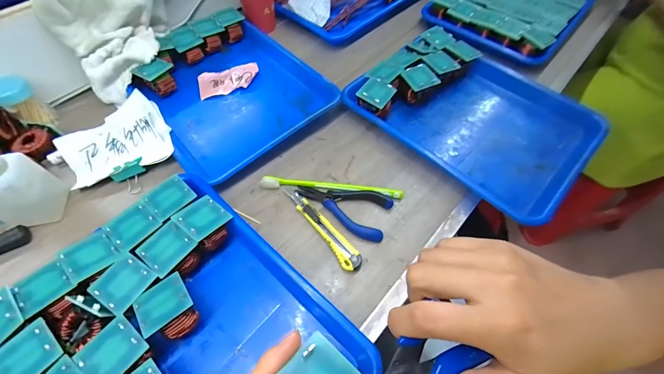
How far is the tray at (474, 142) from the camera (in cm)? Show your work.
Edge pixels: (355, 79), (556, 211)
Actual size across the line of sight ~ 36.5 cm
Size in the image = sqrt((556 - 355)**2 + (211 - 79)**2) = 240 px
Focal length ~ 310 px
Depth = focal length * actual size / size in the image = 310 * 36.5 / 240 = 47.1 cm
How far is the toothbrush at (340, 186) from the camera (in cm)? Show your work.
Edge pixels: (260, 181), (404, 195)
Actual size across the line of sight ~ 19.3 cm
Size in the image = sqrt((404 - 260)**2 + (195 - 181)**2) = 145 px
Depth = focal length * actual size / size in the image = 310 * 19.3 / 145 = 41.3 cm
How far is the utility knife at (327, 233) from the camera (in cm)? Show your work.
Edge pixels: (290, 186), (355, 270)
Actual size across the line of sight ~ 13.2 cm
Size in the image = sqrt((355 - 290)**2 + (270 - 186)**2) = 106 px
Depth = focal length * actual size / size in the image = 310 * 13.2 / 106 = 38.6 cm
